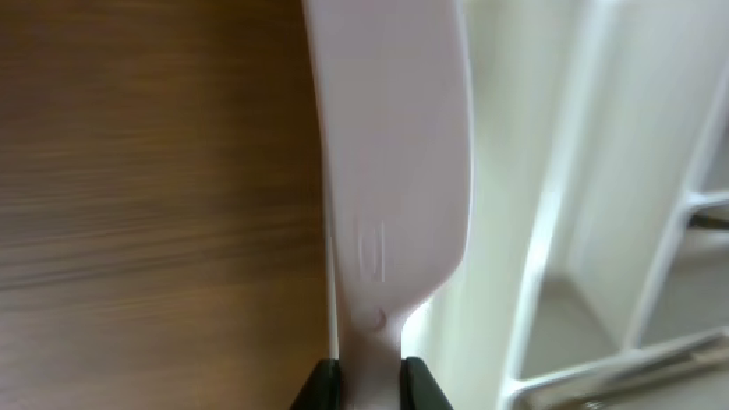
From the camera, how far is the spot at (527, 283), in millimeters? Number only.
210
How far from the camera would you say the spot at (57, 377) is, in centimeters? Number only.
20.9
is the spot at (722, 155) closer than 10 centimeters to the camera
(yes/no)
No.
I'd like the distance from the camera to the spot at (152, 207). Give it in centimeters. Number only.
19.0
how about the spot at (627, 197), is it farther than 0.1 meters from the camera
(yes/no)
Yes.
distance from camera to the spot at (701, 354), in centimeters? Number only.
36.6
